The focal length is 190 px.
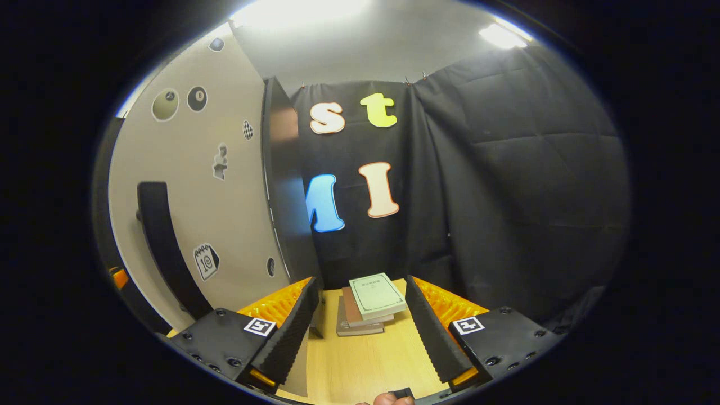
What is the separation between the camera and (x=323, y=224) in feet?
2.704

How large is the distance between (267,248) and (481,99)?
1.026 meters

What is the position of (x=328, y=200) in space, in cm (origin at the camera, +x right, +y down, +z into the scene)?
(-15.1, -3.4, 83.1)

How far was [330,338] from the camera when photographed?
46.0 centimetres

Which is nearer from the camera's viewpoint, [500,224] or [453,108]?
[500,224]

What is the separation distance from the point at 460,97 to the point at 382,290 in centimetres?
107.0

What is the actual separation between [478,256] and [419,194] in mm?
478

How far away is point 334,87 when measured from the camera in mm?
848

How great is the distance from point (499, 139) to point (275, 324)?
2.900 feet

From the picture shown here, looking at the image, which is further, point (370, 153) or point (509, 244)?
point (370, 153)

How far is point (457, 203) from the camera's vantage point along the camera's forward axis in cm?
77.6

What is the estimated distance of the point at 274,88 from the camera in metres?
0.329

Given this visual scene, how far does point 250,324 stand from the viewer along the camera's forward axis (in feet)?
0.193

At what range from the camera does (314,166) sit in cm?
81.5

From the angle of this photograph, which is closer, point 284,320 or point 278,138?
point 284,320

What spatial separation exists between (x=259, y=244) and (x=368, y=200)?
64.4cm

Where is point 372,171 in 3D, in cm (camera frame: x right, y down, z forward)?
(5.6, -20.3, 88.4)

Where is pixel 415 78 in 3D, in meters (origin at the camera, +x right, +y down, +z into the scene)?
(0.376, -1.007, 0.896)

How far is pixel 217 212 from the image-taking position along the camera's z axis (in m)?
0.185

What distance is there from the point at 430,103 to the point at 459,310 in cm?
108.1

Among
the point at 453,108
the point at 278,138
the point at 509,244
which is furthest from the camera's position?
the point at 453,108

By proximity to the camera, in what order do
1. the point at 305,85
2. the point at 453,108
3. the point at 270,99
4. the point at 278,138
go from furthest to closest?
1. the point at 305,85
2. the point at 453,108
3. the point at 278,138
4. the point at 270,99

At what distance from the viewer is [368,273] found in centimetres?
89.2
